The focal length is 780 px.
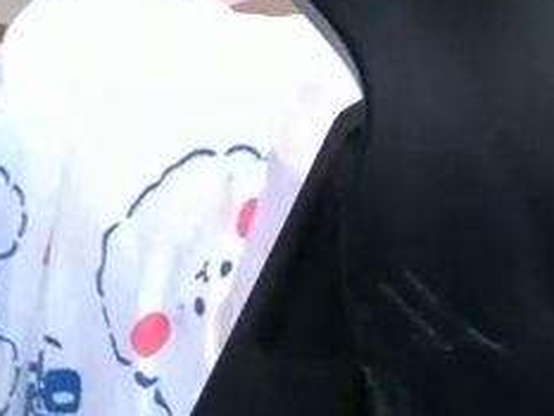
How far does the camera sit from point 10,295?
0.249m

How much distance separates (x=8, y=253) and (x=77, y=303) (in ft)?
0.079

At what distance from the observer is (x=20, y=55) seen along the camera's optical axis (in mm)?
246

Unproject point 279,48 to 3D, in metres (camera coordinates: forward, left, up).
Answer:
(0.270, -0.002, 0.055)

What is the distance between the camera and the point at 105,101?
0.246 metres

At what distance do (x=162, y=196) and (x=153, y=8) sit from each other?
6.9 cm

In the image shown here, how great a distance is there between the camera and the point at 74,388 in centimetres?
25.1

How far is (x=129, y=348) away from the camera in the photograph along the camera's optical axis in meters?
0.246

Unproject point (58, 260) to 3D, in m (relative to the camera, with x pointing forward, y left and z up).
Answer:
(0.244, 0.061, -0.015)

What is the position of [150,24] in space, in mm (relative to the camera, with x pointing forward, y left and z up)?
(261, 39, 59)

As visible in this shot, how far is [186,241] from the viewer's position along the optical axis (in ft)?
0.786

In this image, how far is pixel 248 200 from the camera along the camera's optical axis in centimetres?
24.3

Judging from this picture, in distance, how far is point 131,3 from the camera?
266 millimetres

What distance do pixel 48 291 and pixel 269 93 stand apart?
0.087 metres

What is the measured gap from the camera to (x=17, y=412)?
25.6 centimetres

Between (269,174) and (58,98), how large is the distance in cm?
6.5
